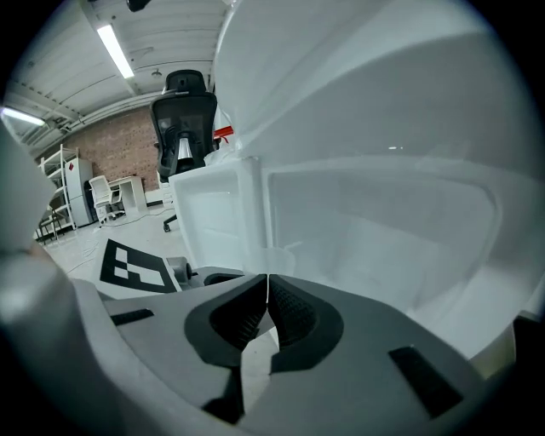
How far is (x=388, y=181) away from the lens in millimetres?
168

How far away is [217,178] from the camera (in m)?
0.26

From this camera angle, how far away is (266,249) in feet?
0.82

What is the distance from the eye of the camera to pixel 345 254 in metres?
0.28

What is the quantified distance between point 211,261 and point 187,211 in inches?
7.23

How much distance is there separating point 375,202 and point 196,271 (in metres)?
0.31

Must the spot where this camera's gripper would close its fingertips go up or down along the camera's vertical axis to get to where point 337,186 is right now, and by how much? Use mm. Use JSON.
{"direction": "up", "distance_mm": 111}

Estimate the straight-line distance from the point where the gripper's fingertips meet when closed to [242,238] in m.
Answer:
0.20

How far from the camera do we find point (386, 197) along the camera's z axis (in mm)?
178

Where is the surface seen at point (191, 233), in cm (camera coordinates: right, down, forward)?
(-26.1, 6.5, 37.3)

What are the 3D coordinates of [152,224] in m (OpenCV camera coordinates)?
(-1.328, 0.119, 1.118)

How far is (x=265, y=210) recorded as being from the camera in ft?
0.75

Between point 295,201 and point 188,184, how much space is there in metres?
0.29

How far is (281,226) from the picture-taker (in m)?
0.23

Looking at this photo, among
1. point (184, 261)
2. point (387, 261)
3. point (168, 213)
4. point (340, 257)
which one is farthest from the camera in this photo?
point (168, 213)

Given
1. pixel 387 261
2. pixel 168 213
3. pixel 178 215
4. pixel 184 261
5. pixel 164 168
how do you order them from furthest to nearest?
pixel 168 213
pixel 164 168
pixel 178 215
pixel 387 261
pixel 184 261

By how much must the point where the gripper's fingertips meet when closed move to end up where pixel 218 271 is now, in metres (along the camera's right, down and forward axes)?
(-0.067, 0.025, 0.054)

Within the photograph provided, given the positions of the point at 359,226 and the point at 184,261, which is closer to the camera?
the point at 184,261

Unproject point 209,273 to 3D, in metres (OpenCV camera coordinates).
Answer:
(-0.082, 0.078, 0.150)

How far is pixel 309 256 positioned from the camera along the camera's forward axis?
0.28 meters

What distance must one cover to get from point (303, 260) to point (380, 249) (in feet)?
0.53

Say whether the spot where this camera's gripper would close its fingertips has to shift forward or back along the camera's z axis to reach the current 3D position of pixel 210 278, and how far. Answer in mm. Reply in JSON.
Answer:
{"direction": "forward", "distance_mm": 37}

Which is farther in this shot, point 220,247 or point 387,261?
point 220,247

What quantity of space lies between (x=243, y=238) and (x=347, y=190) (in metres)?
0.24

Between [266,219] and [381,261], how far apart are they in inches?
9.62

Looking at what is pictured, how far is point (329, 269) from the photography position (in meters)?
0.30

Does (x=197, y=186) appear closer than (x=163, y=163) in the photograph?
Yes
